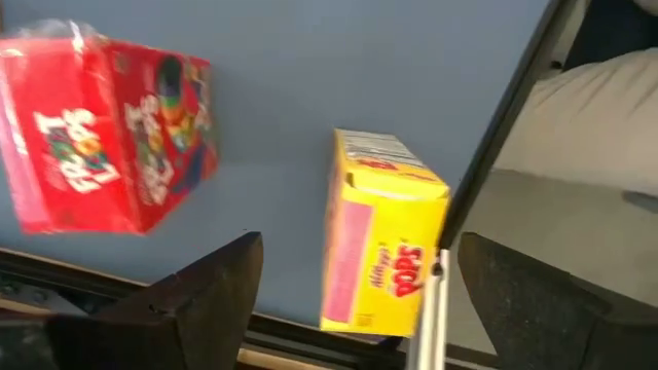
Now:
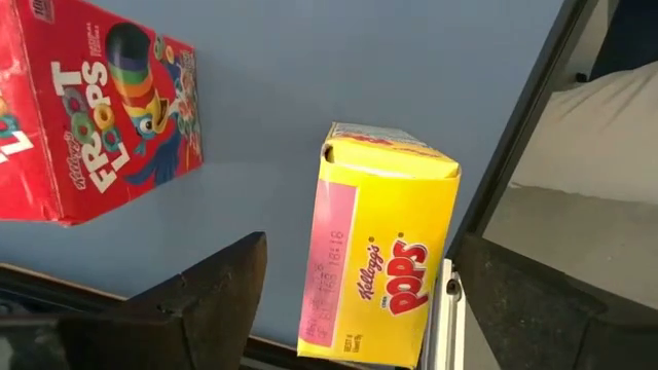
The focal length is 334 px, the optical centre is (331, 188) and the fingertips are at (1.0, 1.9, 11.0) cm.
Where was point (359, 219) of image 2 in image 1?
[373, 229]
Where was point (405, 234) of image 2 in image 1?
[407, 240]
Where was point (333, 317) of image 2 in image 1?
[351, 300]
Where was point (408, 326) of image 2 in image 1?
[408, 306]
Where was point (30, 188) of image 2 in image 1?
[115, 208]
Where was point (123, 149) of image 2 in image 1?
[169, 165]
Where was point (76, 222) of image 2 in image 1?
[145, 231]
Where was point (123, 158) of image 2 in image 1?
[169, 173]
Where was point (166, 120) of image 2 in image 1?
[194, 133]
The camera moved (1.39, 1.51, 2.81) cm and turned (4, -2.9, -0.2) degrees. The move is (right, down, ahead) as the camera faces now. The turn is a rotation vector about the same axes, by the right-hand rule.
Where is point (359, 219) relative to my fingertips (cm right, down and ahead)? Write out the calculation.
In image 1: (373, 229)
Lens distortion: small
With the camera's turn undone = (373, 229) rotated by (-4, 2.9, 0.2) degrees = (391, 254)
Disparity in y = 254 − 219 = 35 px
Pixels from centre = 254 − 188 = 66 px
Depth = (focal length × move down − pixels from centre × move ahead) ÷ disparity = (334 × 1.51 − 66 × 2.81) ÷ 35 = (504.34 − 185.46) ÷ 35 = 318.88 ÷ 35 = 9.1 cm
Right of the camera = (x − centre x) × depth ÷ focal length = (359 − 331) × 9.1 ÷ 334 = 0.8 cm
Down from the camera = (y − centre y) × depth ÷ focal length = (219 − 188) × 9.1 ÷ 334 = 0.8 cm
From the fingertips = (right, down, depth) − fingertips = (0.8, 0.8, 9.1) − (1.0, 1.9, 11.0) = (-0.2, -1.1, -1.9) cm
Between the fingers? maybe
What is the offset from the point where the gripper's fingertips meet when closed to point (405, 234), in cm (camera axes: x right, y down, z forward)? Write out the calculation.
In image 1: (407, 240)
Lens distortion: small
With the camera's turn undone = (407, 240) rotated by (-4, 2.9, 0.2) degrees = (426, 265)
Disparity in y = 265 − 234 = 31 px
Pixels from centre = 265 − 188 = 77 px
Depth = (focal length × move down − pixels from centre × move ahead) ÷ disparity = (334 × 1.51 − 77 × 2.81) ÷ 31 = (504.34 − 216.37) ÷ 31 = 287.97 ÷ 31 = 9.3 cm
Right of the camera = (x − centre x) × depth ÷ focal length = (405 − 331) × 9.3 ÷ 334 = 2.1 cm
Down from the camera = (y − centre y) × depth ÷ focal length = (234 − 188) × 9.3 ÷ 334 = 1.3 cm
From the fingertips = (right, down, depth) − fingertips = (2.1, 1.3, 9.3) − (1.0, 1.9, 11.0) = (1.1, -0.6, -1.7) cm
Between the fingers? maybe
